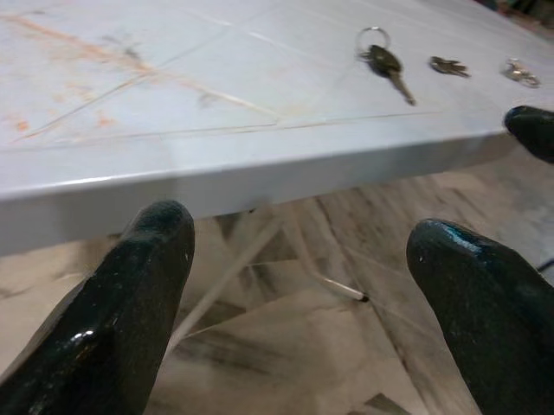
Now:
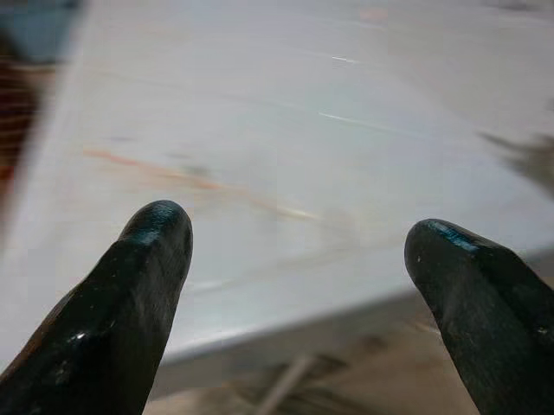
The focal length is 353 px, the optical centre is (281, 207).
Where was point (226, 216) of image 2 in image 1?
[161, 91]
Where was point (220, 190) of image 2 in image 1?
[154, 71]
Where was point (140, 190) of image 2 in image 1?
[69, 59]
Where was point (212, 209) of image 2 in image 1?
[147, 84]
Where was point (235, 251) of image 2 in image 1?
[172, 116]
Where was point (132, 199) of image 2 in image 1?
[60, 65]
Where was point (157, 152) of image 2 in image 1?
[83, 31]
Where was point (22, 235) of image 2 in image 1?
out of view
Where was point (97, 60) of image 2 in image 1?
out of view
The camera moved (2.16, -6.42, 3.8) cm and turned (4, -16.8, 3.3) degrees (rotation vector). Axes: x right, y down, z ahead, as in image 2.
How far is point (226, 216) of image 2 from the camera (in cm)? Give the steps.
In image 1: (161, 91)
Lens distortion: small
With the camera's turn undone = (161, 91) rotated by (-4, 16.8, -3.3) degrees = (265, 127)
Disparity in y = 127 - 216 = -89 px
Pixels from centre = 127 - 207 = -80 px
Depth = (focal length * move down - pixels from centre * move ahead) / disparity = (353 * (-6.42) - (-80) * 3.8) / (-89) = (-2266.26 - (-304)) / (-89) = -1962.26 / (-89) = 22.0 cm
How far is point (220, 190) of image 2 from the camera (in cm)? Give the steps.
In image 1: (154, 71)
Lens distortion: small
With the camera's turn undone = (154, 71) rotated by (-4, 16.8, -3.3) degrees = (258, 110)
Disparity in y = 110 - 190 = -80 px
Pixels from centre = 110 - 207 = -97 px
Depth = (focal length * move down - pixels from centre * move ahead) / disparity = (353 * (-6.42) - (-97) * 3.8) / (-80) = (-2266.26 - (-368.6)) / (-80) = -1897.66 / (-80) = 23.7 cm
